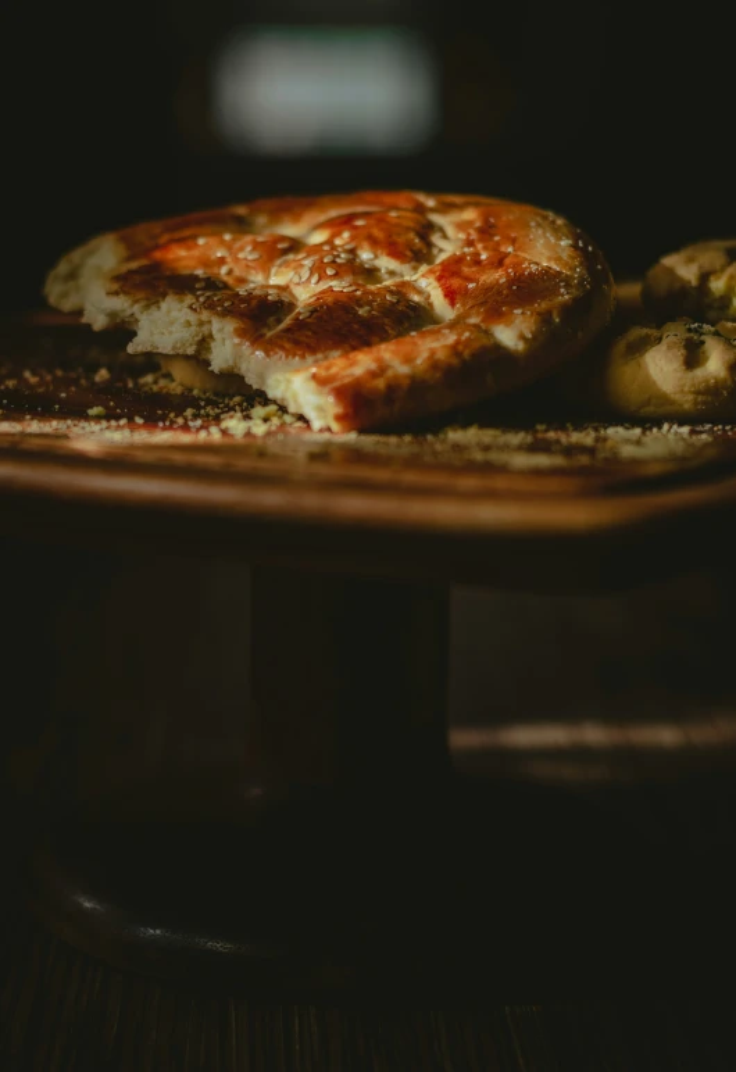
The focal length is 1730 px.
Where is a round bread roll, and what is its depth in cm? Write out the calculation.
Pixel: (353, 299)
Endpoints: (45, 290), (611, 303)
Size in the image = sqrt((611 - 45)**2 + (303 - 290)**2) = 566 px
Real size ~ 21.0 cm
Distance from the camera = focal length * real size / size in the image = 1730 * 21.0 / 566 = 64.2 cm
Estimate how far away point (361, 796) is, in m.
0.70
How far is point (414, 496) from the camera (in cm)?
55.4
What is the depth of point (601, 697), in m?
0.92
